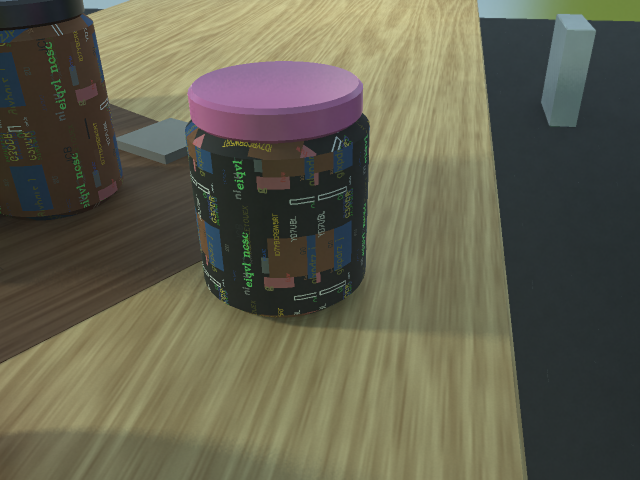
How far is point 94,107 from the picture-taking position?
14.70 inches

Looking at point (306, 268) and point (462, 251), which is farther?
point (462, 251)

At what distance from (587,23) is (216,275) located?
2.445 m

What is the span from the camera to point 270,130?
244mm

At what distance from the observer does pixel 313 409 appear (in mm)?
244

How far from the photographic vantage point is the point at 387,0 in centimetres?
110.2

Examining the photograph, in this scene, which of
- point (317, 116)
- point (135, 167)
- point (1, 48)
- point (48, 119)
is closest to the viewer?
point (317, 116)

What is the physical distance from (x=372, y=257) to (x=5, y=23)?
0.237 m

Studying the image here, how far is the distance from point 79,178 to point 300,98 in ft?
0.627

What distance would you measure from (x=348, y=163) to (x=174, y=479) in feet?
0.473

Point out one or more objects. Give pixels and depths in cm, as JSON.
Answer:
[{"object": "tile", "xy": [157, 141], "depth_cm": 48.2}]

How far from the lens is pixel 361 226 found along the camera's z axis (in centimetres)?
29.2

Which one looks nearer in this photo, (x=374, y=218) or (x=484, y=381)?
(x=484, y=381)

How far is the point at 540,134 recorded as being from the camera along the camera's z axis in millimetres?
2352

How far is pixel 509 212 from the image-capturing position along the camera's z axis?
5.904 ft

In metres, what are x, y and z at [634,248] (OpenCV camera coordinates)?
(0.845, 0.023, 1.613)

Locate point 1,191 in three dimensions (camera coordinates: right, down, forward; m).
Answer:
(-0.197, -0.030, 0.371)

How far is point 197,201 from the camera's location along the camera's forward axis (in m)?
0.282
